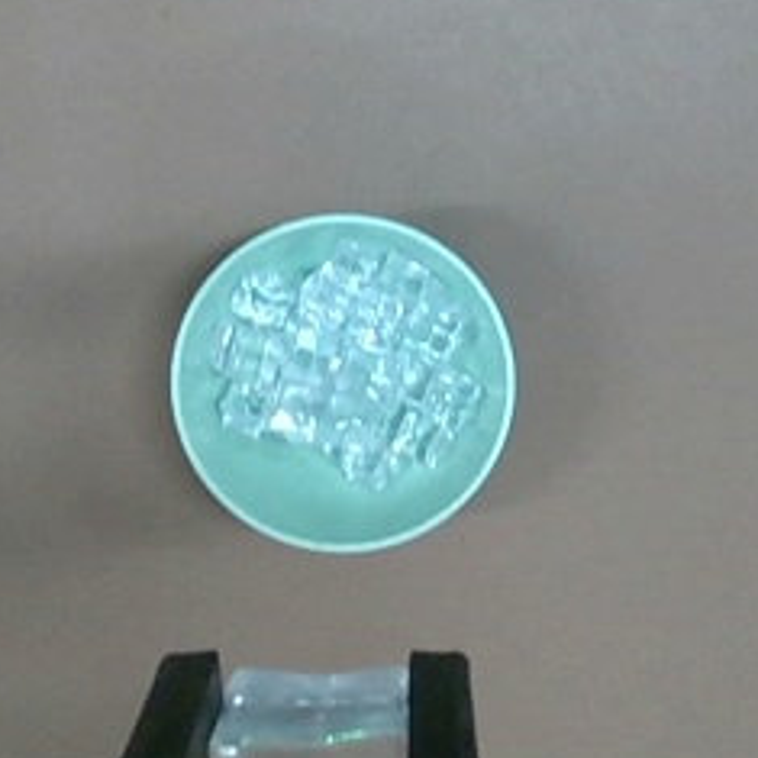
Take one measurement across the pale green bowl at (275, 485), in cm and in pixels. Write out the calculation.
Physical size ≈ 13.5 cm
Edge pixels: (172, 382), (514, 382)
Size in pixels = 514 - 172 = 342 px
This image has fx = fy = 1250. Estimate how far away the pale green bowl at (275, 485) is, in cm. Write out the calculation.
Depth = focal length · physical size / size in pixels = 1250 · 13.5 / 342 = 49.3 cm
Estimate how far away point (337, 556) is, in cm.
55.2
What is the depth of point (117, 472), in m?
0.545
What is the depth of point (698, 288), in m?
0.539
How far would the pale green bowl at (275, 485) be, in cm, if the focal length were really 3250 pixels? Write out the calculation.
Depth = focal length · physical size / size in pixels = 3250 · 13.5 / 342 = 128.3 cm
